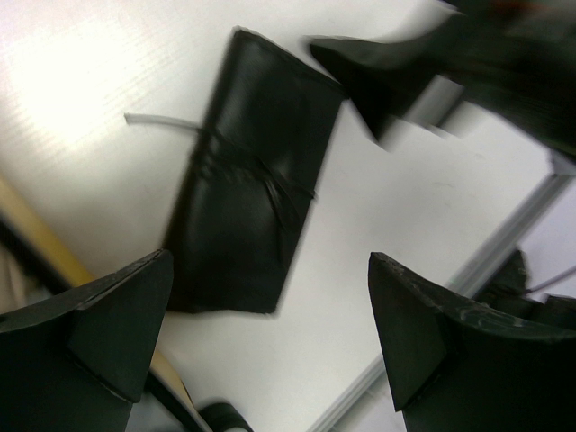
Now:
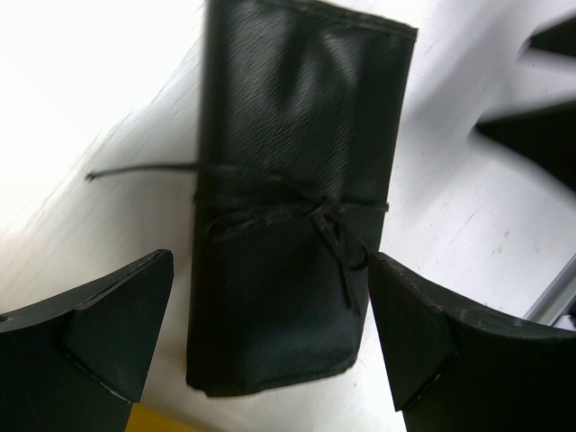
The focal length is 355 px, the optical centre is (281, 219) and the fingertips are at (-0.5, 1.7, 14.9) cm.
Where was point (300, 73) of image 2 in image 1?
[275, 92]
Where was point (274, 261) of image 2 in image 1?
[236, 206]
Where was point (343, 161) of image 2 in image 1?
[291, 153]
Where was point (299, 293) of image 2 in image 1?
[247, 236]
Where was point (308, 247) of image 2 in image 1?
[260, 203]
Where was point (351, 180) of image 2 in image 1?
[294, 168]
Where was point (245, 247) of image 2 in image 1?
[219, 190]
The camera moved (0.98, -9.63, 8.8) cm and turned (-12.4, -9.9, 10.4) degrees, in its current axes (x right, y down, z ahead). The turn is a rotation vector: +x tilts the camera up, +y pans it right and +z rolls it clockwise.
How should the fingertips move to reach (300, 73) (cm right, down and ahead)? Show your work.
Same point in image 1: (275, 92)
Lens distortion: small
Corrected for the turn = (275, 92) rotated by (12.4, 9.9, -10.4) degrees = (306, -7)
Shift in y = -7 - 73 = -80 px
Pixels from centre = -7 - 219 = -226 px
Depth = (focal length · move down - pixels from centre · move ahead) / shift = (355 · (-9.63) - (-226) · 8.8) / (-80) = (-3418.65 - (-1988.8)) / (-80) = -1429.85 / (-80) = 17.9 cm
Right of the camera = (x - centre x) · depth / focal length = (300 - 281) · 17.9 / 355 = 1.0 cm
Down from the camera = (y - centre y) · depth / focal length = (73 - 219) · 17.9 / 355 = -7.4 cm
Offset = (right, down, depth) - fingertips = (1.0, -7.4, 17.9) - (-0.5, 1.7, 14.9) = (1.5, -9.1, 3.0) cm
Between the fingers? no
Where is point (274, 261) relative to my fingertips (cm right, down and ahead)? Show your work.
Same point in image 1: (236, 206)
Lens distortion: small
Corrected for the turn = (236, 206) rotated by (12.4, 9.9, -10.4) degrees = (288, 131)
Shift in y = 131 - 261 = -130 px
Pixels from centre = 131 - 219 = -88 px
Depth = (focal length · move down - pixels from centre · move ahead) / shift = (355 · (-9.63) - (-88) · 8.8) / (-130) = (-3418.65 - (-774.4)) / (-130) = -2644.25 / (-130) = 20.3 cm
Right of the camera = (x - centre x) · depth / focal length = (274 - 281) · 20.3 / 355 = -0.4 cm
Down from the camera = (y - centre y) · depth / focal length = (261 - 219) · 20.3 / 355 = 2.4 cm
Offset = (right, down, depth) - fingertips = (-0.4, 2.4, 20.3) - (-0.5, 1.7, 14.9) = (0.1, 0.7, 5.4) cm
Between the fingers? no
